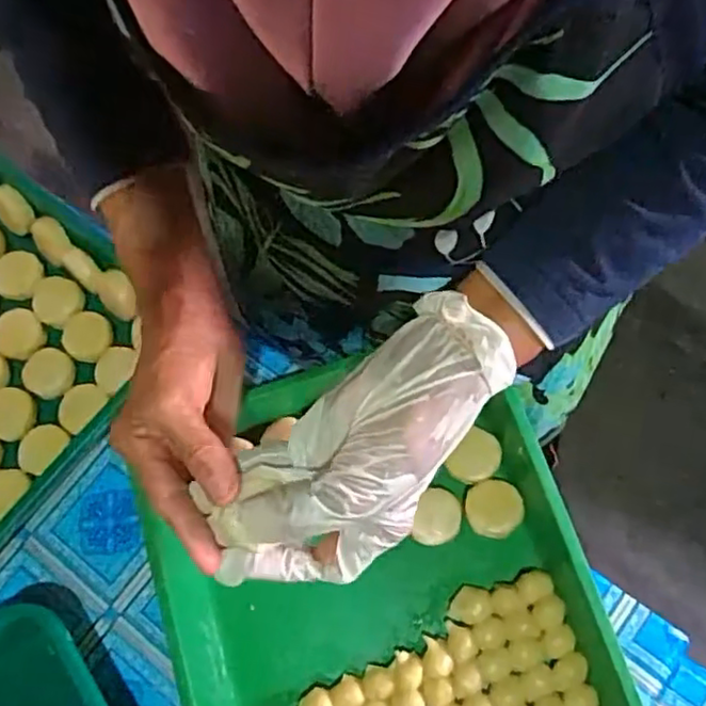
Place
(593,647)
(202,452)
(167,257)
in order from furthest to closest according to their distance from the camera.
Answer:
(593,647) > (167,257) > (202,452)

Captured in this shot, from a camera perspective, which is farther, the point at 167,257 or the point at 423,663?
the point at 423,663

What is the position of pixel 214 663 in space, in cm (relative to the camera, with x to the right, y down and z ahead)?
(-9.6, 21.8, 45.7)

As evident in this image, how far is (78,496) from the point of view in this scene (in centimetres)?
52.0

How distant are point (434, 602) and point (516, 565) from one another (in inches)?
2.48

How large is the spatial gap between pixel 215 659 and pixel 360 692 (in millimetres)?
103

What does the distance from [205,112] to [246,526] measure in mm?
202

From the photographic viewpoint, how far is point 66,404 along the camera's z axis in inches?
20.91

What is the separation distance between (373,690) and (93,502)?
0.826 feet

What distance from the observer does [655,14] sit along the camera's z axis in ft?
0.740

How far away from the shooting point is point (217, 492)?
355 mm

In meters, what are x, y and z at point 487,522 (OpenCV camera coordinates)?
(0.095, 0.122, 0.474)

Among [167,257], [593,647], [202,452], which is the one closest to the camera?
[202,452]

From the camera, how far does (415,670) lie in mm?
442

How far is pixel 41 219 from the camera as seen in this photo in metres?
0.569

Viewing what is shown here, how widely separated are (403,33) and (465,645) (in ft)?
1.243

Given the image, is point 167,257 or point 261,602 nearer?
point 167,257

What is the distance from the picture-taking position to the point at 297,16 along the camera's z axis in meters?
0.206

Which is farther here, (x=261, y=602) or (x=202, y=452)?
(x=261, y=602)

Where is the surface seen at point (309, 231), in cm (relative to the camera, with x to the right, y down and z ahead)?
(-2.6, -7.0, 43.3)

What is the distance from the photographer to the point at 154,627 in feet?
1.553

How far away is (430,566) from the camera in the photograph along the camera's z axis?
1.564 feet

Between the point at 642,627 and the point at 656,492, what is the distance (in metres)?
0.905
